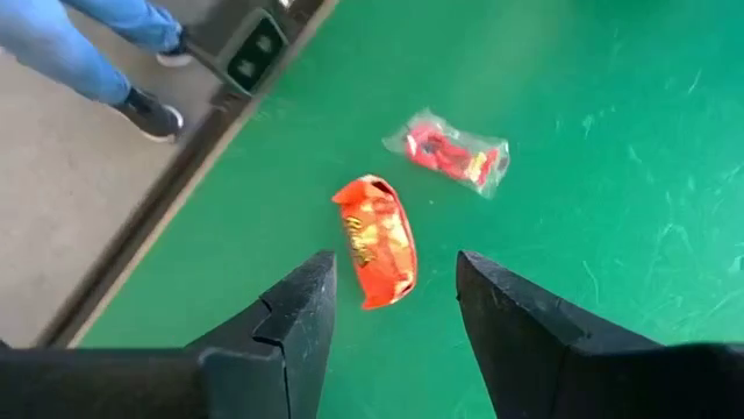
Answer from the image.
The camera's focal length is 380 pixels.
1. Forward gap along the tool axis between gripper tips and the orange candy located at 378,242?
109 millimeters.
2. Exercise: find the lateral displacement from the fingertips to the orange candy located at 378,242.
Left by 5 millimeters.
